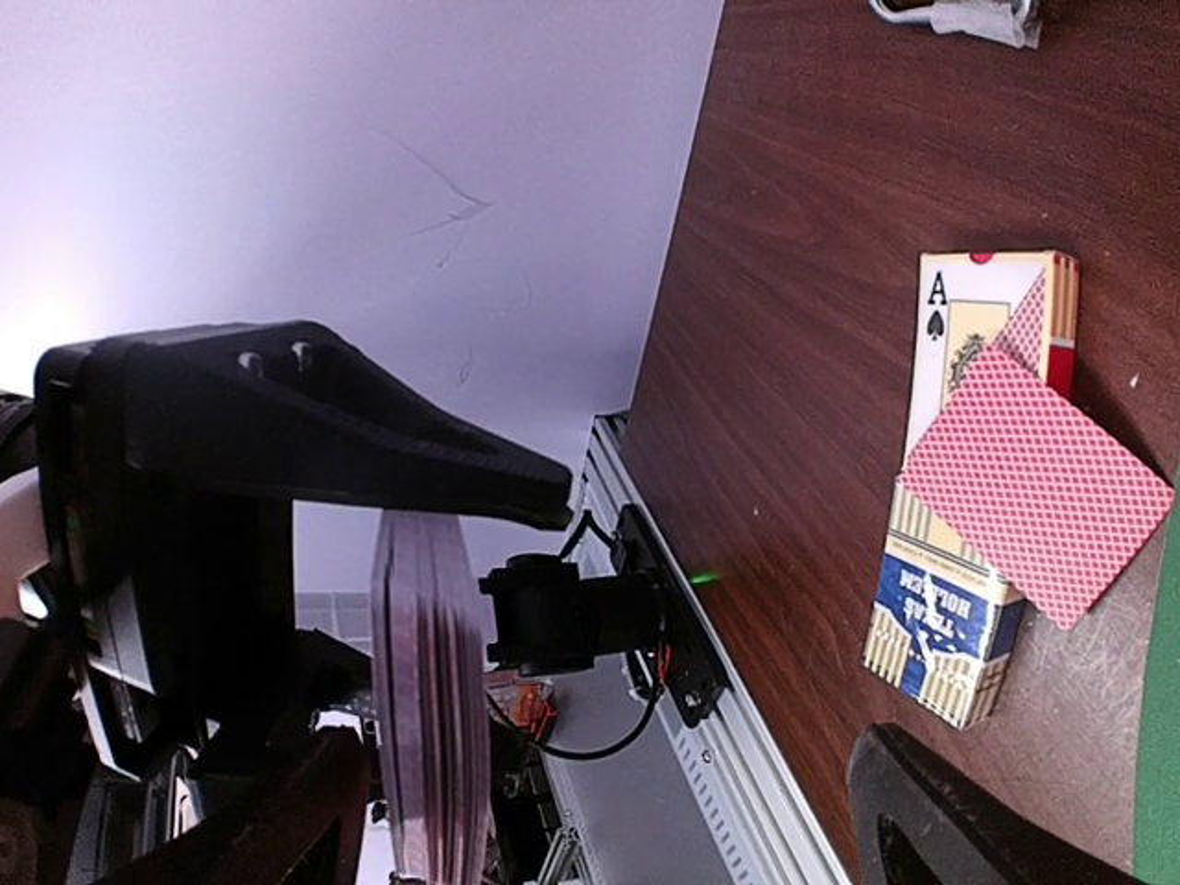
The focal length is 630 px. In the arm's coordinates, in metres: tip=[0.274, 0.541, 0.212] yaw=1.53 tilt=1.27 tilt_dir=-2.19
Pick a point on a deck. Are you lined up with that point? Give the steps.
Deck: at (428, 701)
Spot straight below the gripper: (609, 773)
Gap right in the picture: about 0.010 m, ignoring height (the point only appears left of the landing spot because of the viewpoint)
Gap up in the picture: about 0.018 m
Picture right, in the arm's axes = (cos(yaw), sin(yaw)) = (cos(1.53), sin(1.53)) = (0.041, 0.999)
Picture up, in the arm's axes = (-sin(yaw), cos(yaw)) = (-0.999, 0.041)
Move = gap right * picture right + gap up * picture up = 0.010 * (0.041, 0.999) + 0.018 * (-0.999, 0.041) = (-0.018, 0.011) m
New position = tip + move = (0.274, 0.541) + (-0.018, 0.011) = (0.256, 0.552) m
Length of the move = sqrt((-0.018)^2 + 0.011^2) = 0.021 m
Lined up (within 0.02 m)? 0.021 >= 0.02, so no
